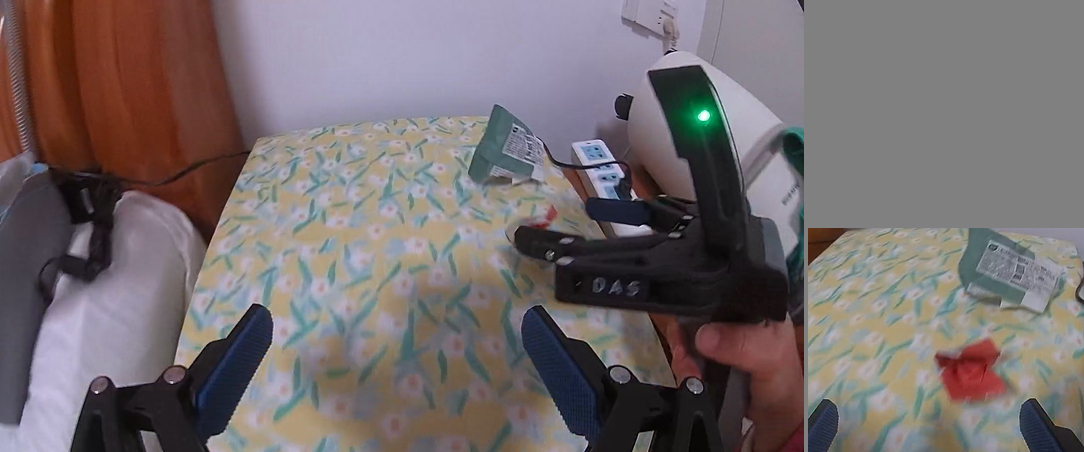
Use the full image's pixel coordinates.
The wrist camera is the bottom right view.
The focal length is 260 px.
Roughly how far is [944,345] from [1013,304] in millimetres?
74

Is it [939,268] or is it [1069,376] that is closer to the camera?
[1069,376]

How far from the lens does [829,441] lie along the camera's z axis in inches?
3.73

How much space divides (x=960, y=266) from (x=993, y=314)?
0.187 feet

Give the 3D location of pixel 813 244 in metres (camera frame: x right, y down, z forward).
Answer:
(-0.224, -0.163, 0.373)

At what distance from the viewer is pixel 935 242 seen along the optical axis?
0.344 m

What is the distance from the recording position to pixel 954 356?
0.579ft

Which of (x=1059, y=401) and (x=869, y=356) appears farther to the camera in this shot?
(x=869, y=356)

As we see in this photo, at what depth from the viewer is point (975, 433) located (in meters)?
0.174

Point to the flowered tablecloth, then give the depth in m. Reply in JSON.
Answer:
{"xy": [887, 434], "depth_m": 0.179}

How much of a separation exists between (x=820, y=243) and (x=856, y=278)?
0.507ft

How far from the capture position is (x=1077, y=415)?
0.565 ft

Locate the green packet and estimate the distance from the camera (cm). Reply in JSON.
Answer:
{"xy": [1006, 268], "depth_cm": 20.8}

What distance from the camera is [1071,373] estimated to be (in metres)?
0.194

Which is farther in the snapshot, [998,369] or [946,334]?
[946,334]

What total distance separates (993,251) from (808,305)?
0.759ft

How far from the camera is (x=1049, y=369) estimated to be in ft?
0.656

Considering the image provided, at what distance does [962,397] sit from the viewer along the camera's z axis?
0.180 meters

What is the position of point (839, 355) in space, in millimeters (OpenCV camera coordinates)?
(-103, 15, 233)

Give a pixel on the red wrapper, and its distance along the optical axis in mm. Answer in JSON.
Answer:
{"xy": [970, 373], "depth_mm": 189}
